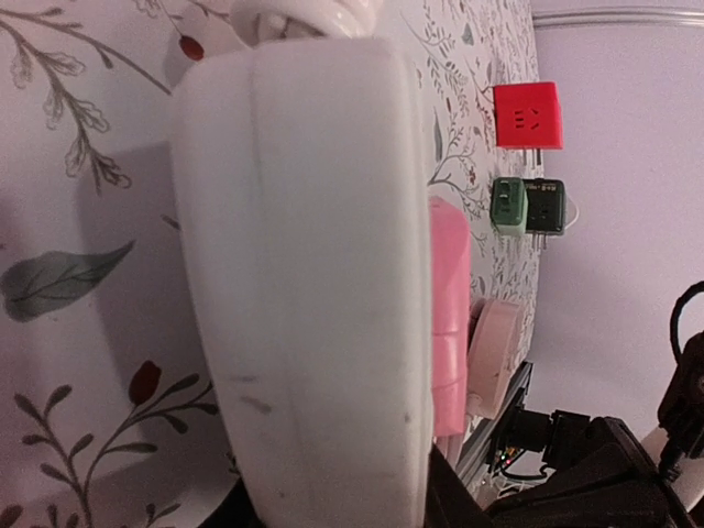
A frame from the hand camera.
Operator: Say which is more distant from the camera: the surface at (79, 492) or the surface at (521, 417).
Robot: I'd go with the surface at (521, 417).
Operator: Quick one: the surface at (623, 24) nearer the lens than the surface at (270, 343)?
Robot: No
Operator: Please tell me the depth of the surface at (538, 77) as seen from the camera.
Robot: Roughly 0.596 m from the viewpoint.
Operator: From the camera, how far is the surface at (156, 352)?
Robot: Looks like 0.082 m.
Operator: I need the actual distance from the surface at (270, 343) to the surface at (521, 417), not the on-screen one.
Robot: approx 0.573 m
